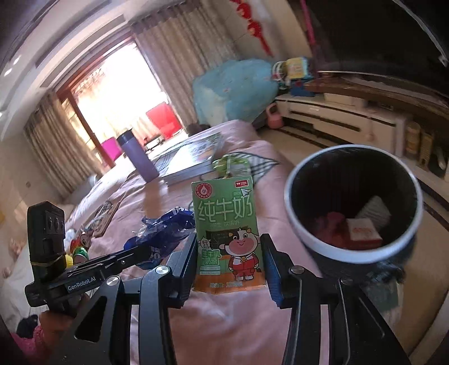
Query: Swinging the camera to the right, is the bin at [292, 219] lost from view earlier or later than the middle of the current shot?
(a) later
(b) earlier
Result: (a) later
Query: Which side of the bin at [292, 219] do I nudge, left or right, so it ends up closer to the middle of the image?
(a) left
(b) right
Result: (b) right
